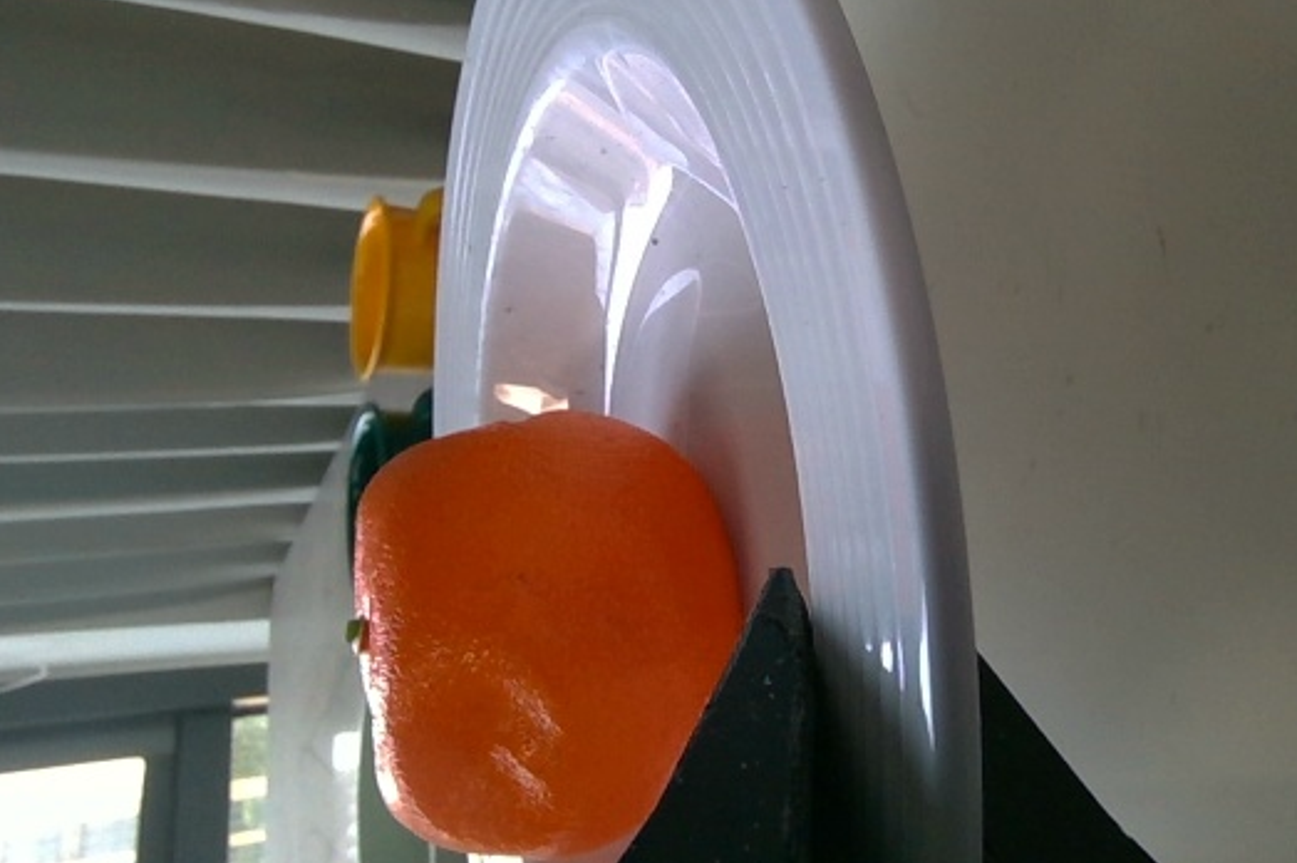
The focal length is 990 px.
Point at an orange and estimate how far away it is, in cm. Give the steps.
Pixel: (546, 623)
Opposite edges: (515, 426), (586, 849)
Span in the image = √((586 − 515)² + (849 − 426)²) = 429 px
Physical span ≈ 6.2 cm
Depth = focal length × physical span ÷ span in the image = 990 × 6.2 ÷ 429 = 14.3 cm
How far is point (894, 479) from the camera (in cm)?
6.6
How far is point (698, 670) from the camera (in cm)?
13.8
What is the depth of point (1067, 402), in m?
0.16
